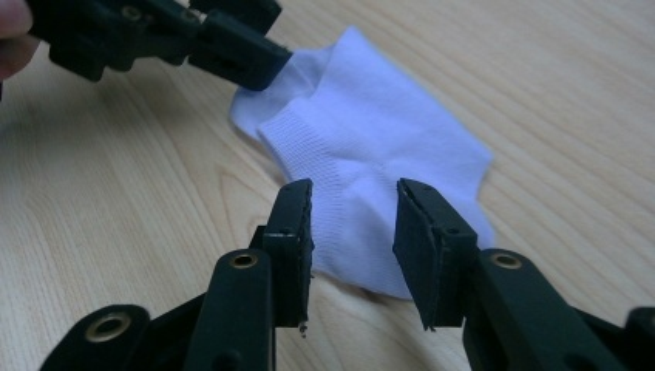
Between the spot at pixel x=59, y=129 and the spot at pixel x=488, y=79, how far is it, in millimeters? Estimated: 218 millimeters.
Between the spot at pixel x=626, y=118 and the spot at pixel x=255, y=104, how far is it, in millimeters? Estimated: 169 millimeters.
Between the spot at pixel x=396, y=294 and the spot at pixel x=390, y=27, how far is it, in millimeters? Estimated: 153 millimeters.
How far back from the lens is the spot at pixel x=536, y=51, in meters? I'd say 0.174 meters.
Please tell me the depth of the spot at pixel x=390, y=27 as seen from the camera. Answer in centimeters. Depth: 19.1 centimeters.
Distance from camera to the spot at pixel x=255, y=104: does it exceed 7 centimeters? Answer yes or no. yes
